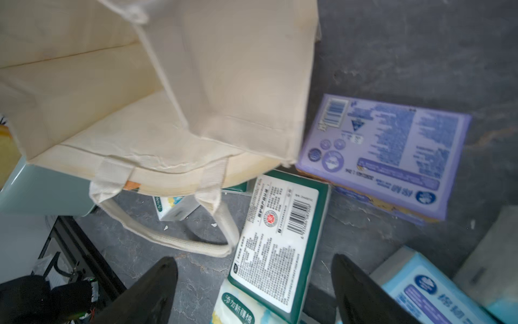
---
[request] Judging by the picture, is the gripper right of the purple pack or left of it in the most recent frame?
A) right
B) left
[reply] B)
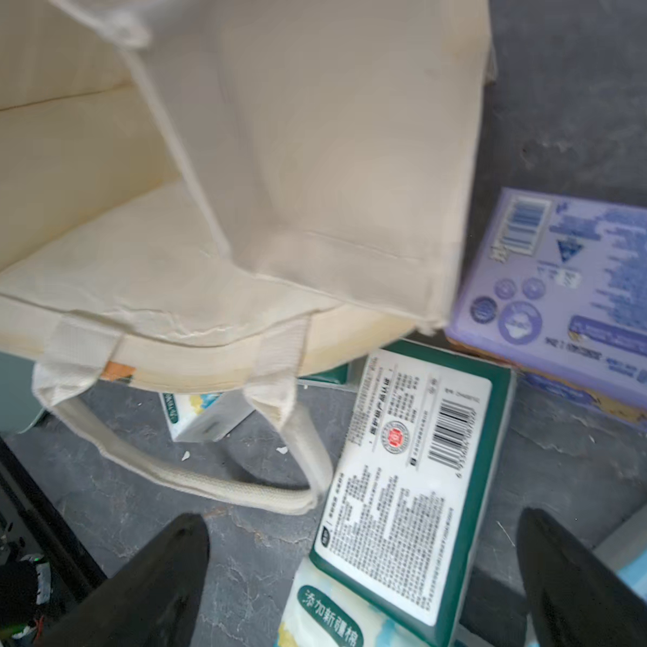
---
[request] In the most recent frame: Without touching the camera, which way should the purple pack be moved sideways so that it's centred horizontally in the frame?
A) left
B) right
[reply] A)
